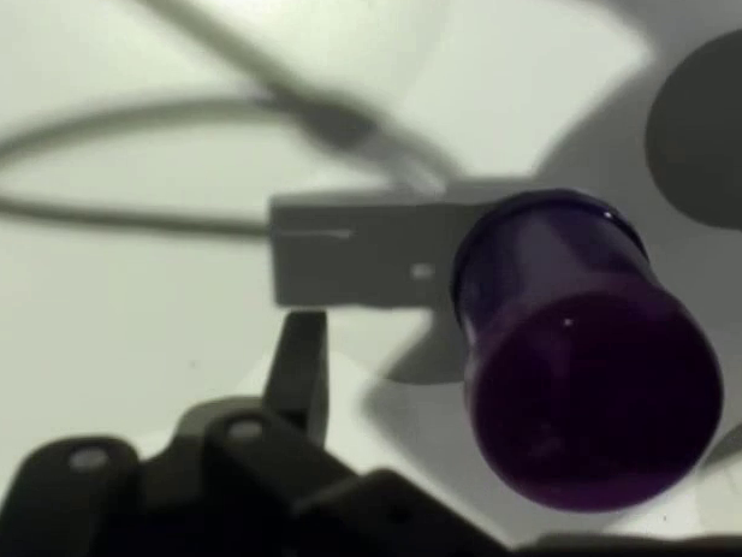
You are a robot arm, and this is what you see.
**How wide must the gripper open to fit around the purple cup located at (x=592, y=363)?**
The true width of the purple cup located at (x=592, y=363) is 1.5 inches.

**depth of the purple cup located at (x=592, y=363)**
Along the camera's viewing axis, the purple cup located at (x=592, y=363) is 5.5 inches out.

